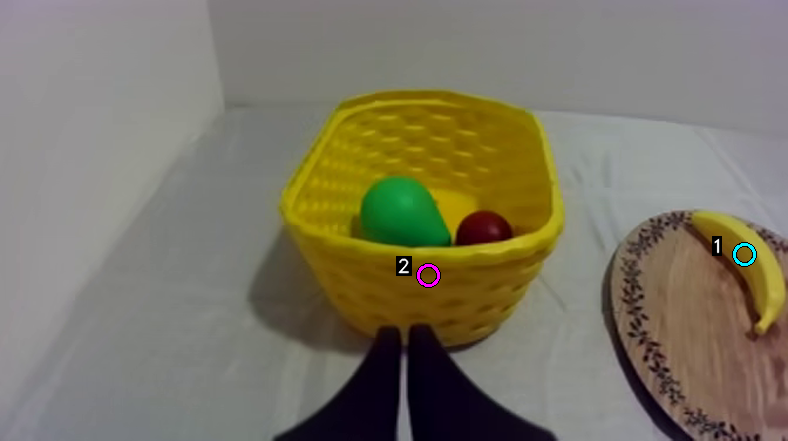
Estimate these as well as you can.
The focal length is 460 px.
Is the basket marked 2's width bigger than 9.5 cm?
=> Yes.
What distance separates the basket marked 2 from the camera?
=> 24.6 cm.
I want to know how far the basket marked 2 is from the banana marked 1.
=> 31.6 cm.
